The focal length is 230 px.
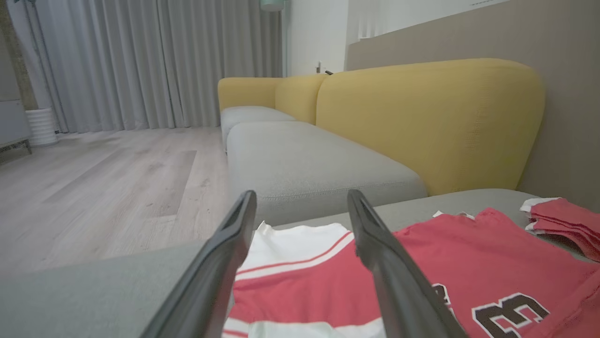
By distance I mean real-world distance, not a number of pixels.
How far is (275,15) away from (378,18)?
2.02 meters

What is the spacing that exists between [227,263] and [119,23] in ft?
12.50

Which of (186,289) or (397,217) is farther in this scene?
(397,217)

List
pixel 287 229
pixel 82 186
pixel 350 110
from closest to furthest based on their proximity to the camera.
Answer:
1. pixel 287 229
2. pixel 350 110
3. pixel 82 186

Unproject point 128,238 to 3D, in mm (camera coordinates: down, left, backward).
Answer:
(239, 689, -899)

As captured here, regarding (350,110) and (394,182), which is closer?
(394,182)

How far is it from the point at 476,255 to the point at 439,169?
490 millimetres

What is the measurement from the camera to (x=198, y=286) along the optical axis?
0.06 m

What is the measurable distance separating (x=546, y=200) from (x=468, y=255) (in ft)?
0.80

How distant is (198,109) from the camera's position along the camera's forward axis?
3210 millimetres

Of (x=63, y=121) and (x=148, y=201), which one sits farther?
(x=63, y=121)

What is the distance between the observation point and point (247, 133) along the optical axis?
1127 millimetres

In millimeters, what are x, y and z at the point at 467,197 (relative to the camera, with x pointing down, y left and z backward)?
(41, -360, -483)

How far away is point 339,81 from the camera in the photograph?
4.262ft

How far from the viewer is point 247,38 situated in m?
3.11

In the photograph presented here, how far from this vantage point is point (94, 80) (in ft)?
8.89

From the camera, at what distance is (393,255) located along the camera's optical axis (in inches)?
2.79

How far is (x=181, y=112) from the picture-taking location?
3153 mm

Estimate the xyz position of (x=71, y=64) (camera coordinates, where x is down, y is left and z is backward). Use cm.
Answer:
(-137.1, 272.6, -258.4)

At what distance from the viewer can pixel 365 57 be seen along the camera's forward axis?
4.946ft

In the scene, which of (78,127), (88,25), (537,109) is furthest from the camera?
(78,127)

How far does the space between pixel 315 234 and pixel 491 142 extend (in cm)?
60.7

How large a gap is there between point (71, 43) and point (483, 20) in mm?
3897
